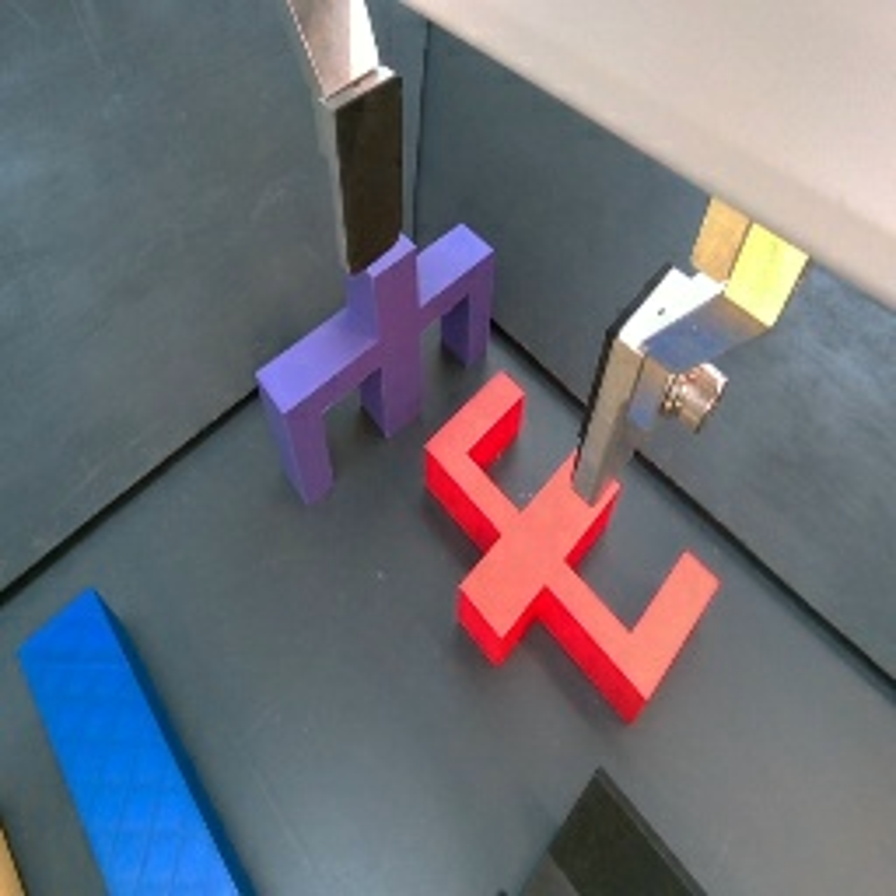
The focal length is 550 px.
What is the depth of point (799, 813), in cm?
25.9
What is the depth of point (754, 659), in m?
0.29
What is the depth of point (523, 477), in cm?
34.7
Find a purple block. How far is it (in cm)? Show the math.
Location: (372, 348)
Edge pixels: (338, 311), (422, 400)
Apparent size = √((422 − 338)² + (400 − 311)²) = 122 px
Real size ≈ 7.5 cm
Depth = focal length × real size / apparent size = 550 × 7.5 / 122 = 33.8 cm
